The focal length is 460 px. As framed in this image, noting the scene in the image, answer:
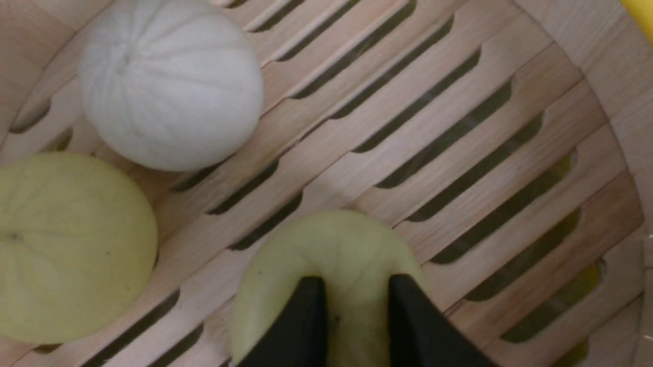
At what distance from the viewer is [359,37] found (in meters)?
0.149

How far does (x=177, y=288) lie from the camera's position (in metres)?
0.144

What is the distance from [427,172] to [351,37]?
0.164 feet

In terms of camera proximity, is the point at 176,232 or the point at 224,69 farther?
the point at 176,232

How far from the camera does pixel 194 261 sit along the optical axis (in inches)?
5.68

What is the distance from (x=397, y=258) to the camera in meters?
0.120

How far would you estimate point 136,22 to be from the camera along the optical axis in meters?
0.118

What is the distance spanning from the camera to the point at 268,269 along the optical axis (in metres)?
0.116

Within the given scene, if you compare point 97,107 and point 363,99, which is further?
point 363,99

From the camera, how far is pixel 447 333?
3.39 inches

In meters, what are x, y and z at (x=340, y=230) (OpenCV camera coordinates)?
(0.001, 0.010, 0.120)

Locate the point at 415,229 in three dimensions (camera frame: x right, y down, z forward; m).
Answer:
(0.024, 0.011, 0.139)

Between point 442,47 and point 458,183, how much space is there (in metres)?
0.043

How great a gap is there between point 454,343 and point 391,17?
0.107 m

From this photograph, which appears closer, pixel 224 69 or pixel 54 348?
pixel 224 69

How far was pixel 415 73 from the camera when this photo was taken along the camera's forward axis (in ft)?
0.475

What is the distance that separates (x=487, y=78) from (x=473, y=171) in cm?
2.9

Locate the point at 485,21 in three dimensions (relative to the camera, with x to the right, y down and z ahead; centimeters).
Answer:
(4.6, -5.3, 14.3)

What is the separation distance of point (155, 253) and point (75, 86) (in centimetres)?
6.8

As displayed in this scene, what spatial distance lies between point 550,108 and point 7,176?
0.158 m

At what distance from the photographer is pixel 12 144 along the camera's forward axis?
0.516 feet
